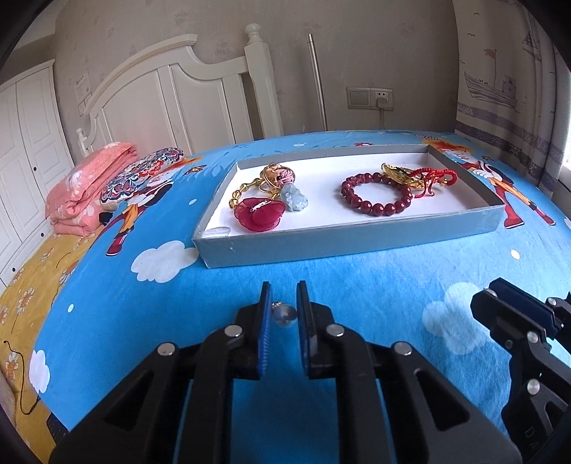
Looking at pixel <447, 104> and pixel <116, 221>, the one further back is pixel <447, 104>.
Looking through the camera, pixel <421, 257> is about 5.9 inches away.
Relative to the camera, pixel <315, 98> is deeper than pixel <166, 171> by 10.9 inches.
Checking pixel <108, 189> against pixel <275, 362>, the one with less depth is pixel <275, 362>.
The distance from pixel <315, 98> to pixel <421, 257> is 29.8 inches.
